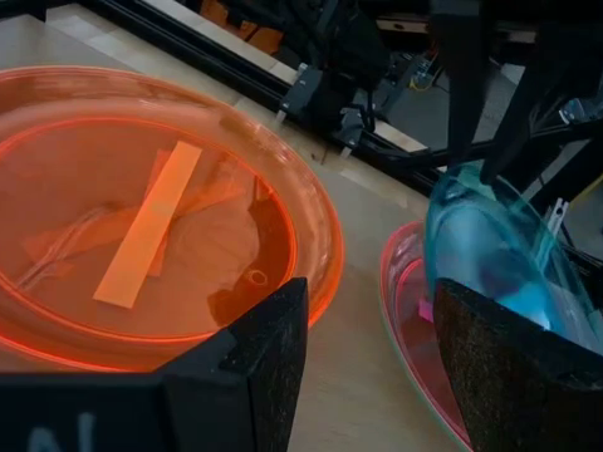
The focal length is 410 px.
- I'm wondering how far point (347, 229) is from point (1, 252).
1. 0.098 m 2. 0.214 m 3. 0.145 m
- 3
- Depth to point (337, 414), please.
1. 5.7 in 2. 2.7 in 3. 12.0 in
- 1
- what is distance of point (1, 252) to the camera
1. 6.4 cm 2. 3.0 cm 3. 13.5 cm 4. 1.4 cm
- 3
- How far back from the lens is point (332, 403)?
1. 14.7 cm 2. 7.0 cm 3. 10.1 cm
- 1
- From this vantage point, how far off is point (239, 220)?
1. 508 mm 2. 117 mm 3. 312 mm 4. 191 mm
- 4
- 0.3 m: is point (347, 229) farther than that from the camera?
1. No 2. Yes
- 1
